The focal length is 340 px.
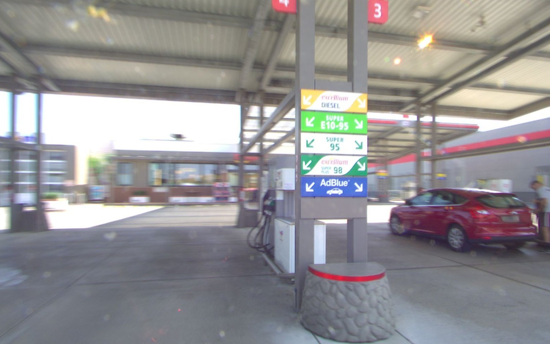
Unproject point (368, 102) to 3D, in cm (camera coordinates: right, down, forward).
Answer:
(117, -84, 429)

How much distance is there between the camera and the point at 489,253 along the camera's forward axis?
25.5ft

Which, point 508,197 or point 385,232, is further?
point 385,232

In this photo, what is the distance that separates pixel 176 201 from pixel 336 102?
2242 centimetres

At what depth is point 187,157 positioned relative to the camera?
24.2m

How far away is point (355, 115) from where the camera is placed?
4283mm

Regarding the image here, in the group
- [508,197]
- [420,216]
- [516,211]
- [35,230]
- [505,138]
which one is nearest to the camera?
[516,211]

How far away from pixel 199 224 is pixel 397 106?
9.48m

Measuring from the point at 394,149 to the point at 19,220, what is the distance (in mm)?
35199

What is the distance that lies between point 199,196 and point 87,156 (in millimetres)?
8009

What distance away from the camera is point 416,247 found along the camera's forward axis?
8504mm

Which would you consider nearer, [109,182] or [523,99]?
[523,99]

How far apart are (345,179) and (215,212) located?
14.9 metres

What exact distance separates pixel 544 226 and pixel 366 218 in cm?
618

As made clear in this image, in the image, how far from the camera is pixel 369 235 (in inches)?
171

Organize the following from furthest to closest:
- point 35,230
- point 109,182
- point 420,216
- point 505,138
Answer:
point 505,138 > point 109,182 > point 35,230 > point 420,216

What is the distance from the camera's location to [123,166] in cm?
2741

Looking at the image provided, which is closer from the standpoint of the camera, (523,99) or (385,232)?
(385,232)

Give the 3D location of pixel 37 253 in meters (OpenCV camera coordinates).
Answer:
(-5.04, 1.67, 7.33)

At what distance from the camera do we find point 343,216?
13.6 ft

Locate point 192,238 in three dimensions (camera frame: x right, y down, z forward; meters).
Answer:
(-2.28, 1.78, 9.48)

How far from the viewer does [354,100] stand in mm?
4272

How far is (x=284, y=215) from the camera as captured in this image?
6.43m
